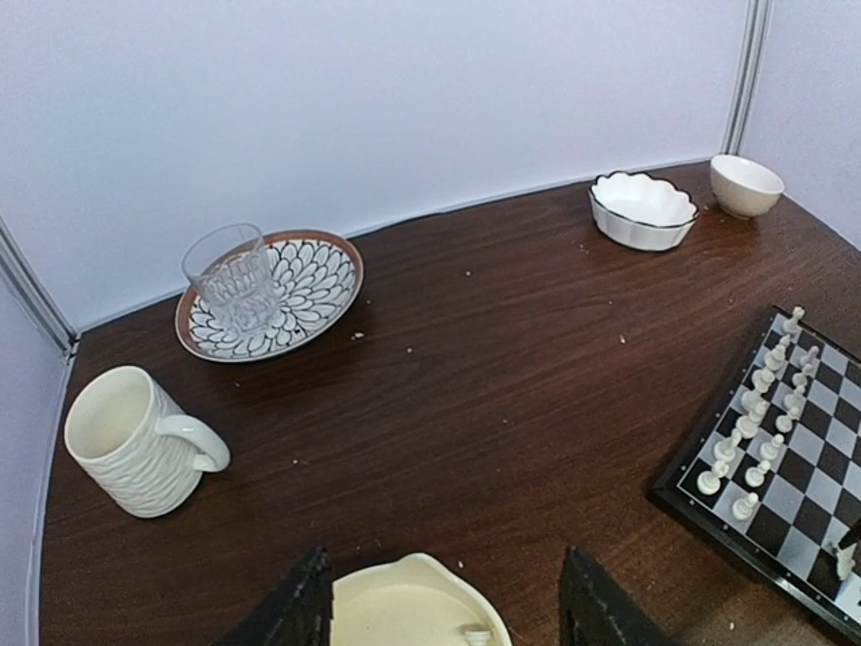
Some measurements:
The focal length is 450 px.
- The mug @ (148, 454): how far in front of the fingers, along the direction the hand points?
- 14.6 centimeters
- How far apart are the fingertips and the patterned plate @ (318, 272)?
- 43.7 centimeters
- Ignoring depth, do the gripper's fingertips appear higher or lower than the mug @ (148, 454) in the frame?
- Lower
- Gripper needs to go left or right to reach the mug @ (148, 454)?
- Left
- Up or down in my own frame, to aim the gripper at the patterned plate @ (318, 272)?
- Down
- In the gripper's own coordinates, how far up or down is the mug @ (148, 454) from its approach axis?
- Down 10.2 centimeters
